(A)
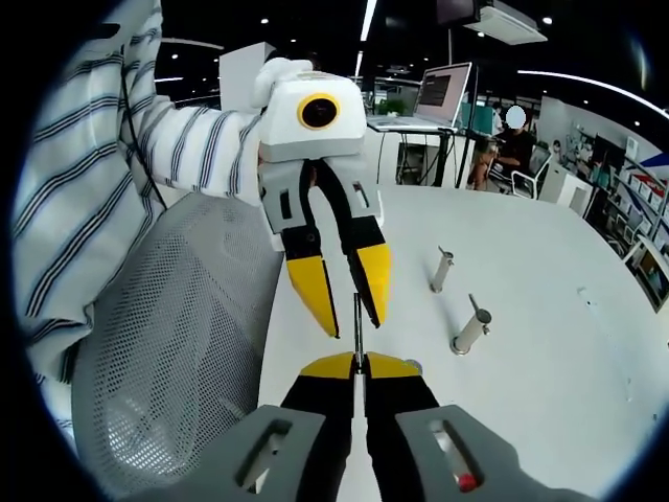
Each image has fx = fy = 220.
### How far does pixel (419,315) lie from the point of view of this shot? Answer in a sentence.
I'd estimate 26.6 cm.

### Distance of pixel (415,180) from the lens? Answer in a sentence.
I'd estimate 247.3 cm.

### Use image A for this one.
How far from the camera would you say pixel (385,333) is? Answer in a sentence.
The depth is 24.8 cm.

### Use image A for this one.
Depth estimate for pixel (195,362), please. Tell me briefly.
Somewhere near 17.1 cm.

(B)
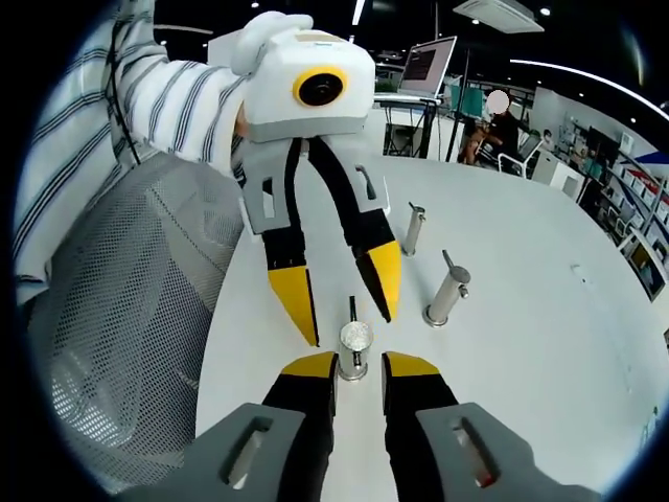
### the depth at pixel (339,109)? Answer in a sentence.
It's about 10.7 cm away.

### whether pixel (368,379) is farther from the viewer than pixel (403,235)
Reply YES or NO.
NO

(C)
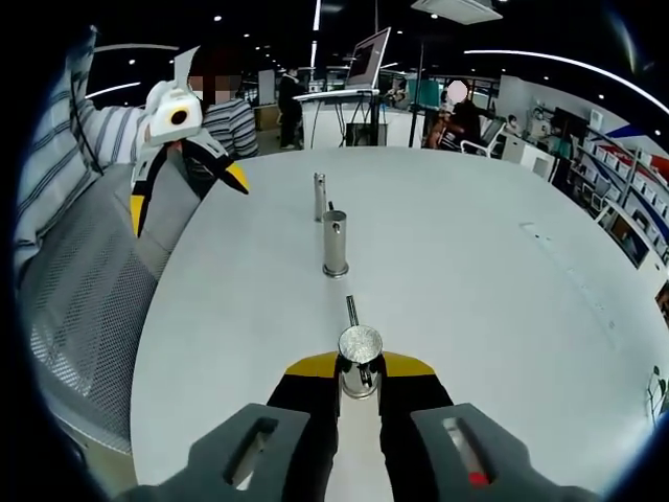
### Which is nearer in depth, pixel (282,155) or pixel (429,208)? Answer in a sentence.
Pixel (429,208) is nearer the lens.

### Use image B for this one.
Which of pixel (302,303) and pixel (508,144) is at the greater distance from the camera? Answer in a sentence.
Pixel (508,144), it's more distant.

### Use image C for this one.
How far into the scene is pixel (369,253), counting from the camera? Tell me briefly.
Estimated at 24.7 cm.

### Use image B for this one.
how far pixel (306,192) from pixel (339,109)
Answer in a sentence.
It comes to 29.0 cm.

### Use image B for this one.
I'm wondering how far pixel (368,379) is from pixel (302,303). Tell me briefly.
Somewhere around 9.7 cm.

